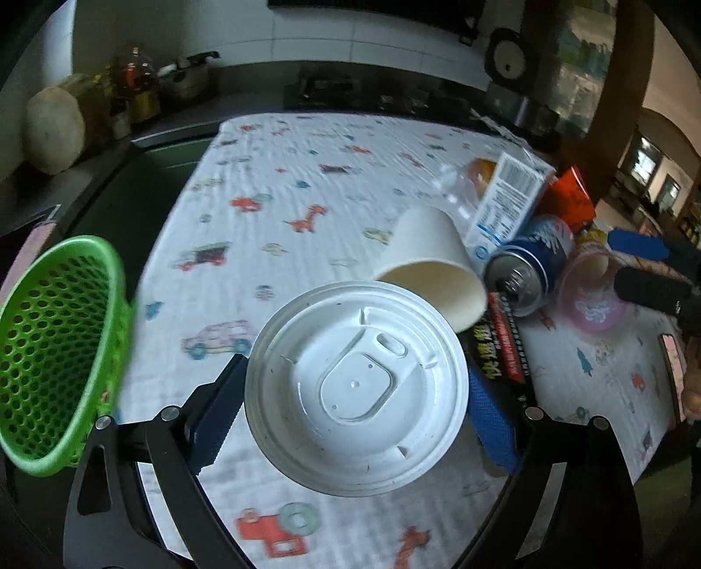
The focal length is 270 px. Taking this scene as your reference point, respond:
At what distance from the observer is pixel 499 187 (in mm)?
194

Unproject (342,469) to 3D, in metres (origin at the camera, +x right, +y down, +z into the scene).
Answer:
(-0.004, 0.074, 0.089)

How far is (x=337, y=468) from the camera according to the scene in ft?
0.292

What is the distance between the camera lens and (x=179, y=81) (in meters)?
0.577

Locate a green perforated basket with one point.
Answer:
[53,350]

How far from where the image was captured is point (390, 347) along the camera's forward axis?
0.394ft

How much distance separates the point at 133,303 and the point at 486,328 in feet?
0.901

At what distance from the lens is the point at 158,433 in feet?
0.181

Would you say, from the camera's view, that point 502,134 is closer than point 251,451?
No

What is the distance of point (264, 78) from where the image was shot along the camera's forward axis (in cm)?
83.4

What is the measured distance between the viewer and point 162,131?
498 millimetres

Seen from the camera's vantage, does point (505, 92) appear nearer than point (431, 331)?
No

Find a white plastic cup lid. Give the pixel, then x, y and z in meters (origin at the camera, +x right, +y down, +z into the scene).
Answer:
[357, 390], at (0.002, 0.046, 0.111)

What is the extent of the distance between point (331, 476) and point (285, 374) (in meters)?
0.050

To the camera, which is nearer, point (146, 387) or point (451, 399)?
point (451, 399)

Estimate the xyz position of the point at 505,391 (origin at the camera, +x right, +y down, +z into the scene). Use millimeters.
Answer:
(55, 39, 81)

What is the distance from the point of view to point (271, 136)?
16.01 inches

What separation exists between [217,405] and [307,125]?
20.46 inches

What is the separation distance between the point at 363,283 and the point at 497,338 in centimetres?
10.7
